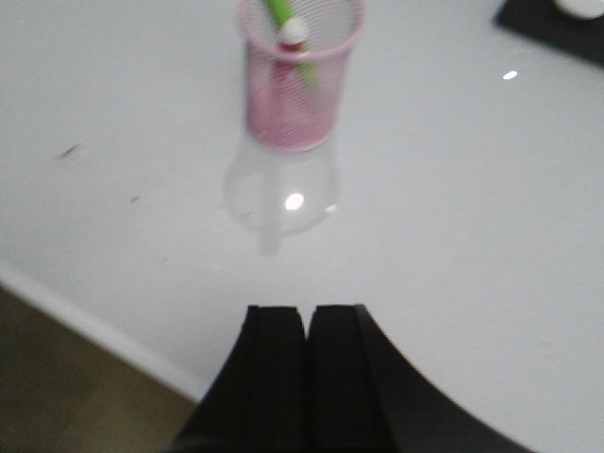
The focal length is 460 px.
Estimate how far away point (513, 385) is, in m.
0.301
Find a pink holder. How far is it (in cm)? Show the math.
Pixel: (294, 85)
Edges: (246, 75), (344, 75)
Apparent span = 344 − 246 = 98 px
Physical span ≈ 7.2 cm
Depth = focal length × physical span / apparent span = 460 × 7.2 / 98 = 33.8 cm
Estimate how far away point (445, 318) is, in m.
0.322
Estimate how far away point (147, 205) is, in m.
0.356
